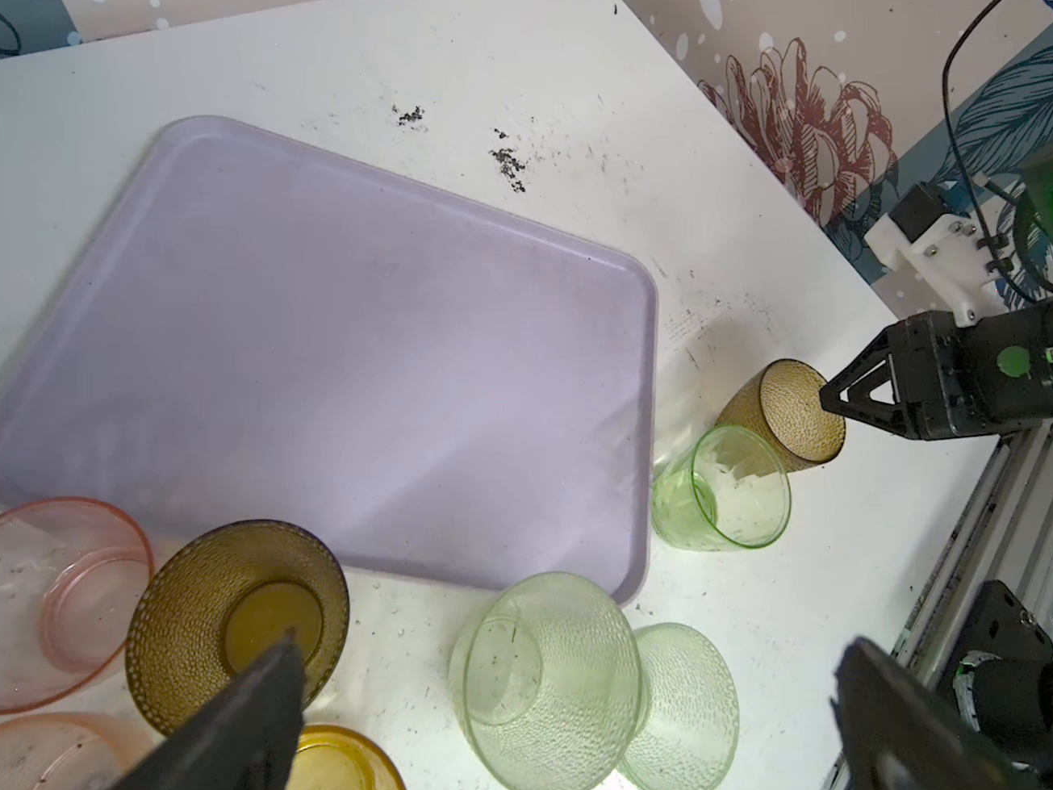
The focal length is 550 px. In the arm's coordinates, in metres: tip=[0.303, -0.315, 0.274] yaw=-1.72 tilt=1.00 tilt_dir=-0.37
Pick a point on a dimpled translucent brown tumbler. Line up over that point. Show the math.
Dimpled translucent brown tumbler: at (774, 408)
Going straight down, the gripper lands at: (413, 673)
Gap right in the picture ≈ 0.215 m
Gap up in the picture ≈ 0.149 m
Picture right, in the arm's axes = (cos(yaw), sin(yaw)) = (cos(-1.72), sin(-1.72)) = (-0.149, -0.989)
Picture up, in the arm's axes = (-sin(yaw), cos(yaw)) = (0.989, -0.149)
Move = gap right · picture right + gap up · picture up = 0.215 · (-0.149, -0.989) + 0.149 · (0.989, -0.149) = (0.115, -0.235) m
Goal = tip + move = (0.303, -0.315) + (0.115, -0.235) = (0.418, -0.550) m
Length of the move = √(0.115² + (-0.235)²) = 0.262 m
Lined up to begin with (within 0.02 m)? 0.262 ≥ 0.02, so no
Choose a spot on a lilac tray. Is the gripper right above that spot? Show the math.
Lilac tray: at (322, 348)
Going straight down, the gripper lands at: (413, 673)
Gap right in the picture ≈ -0.083 m
Gap up in the picture ≈ 0.180 m
Picture right, in the arm's axes = (cos(yaw), sin(yaw)) = (cos(-1.72), sin(-1.72)) = (-0.149, -0.989)
Picture up, in the arm's axes = (-sin(yaw), cos(yaw)) = (0.989, -0.149)
Move = gap right · picture right + gap up · picture up = -0.083 · (-0.149, -0.989) + 0.180 · (0.989, -0.149) = (0.190, 0.055) m
Goal = tip + move = (0.303, -0.315) + (0.190, 0.055) = (0.493, -0.260) m
Length of the move = √(0.190² + 0.055²) = 0.198 m
Lined up (within 0.02 m)? 0.198 ≥ 0.02, so no
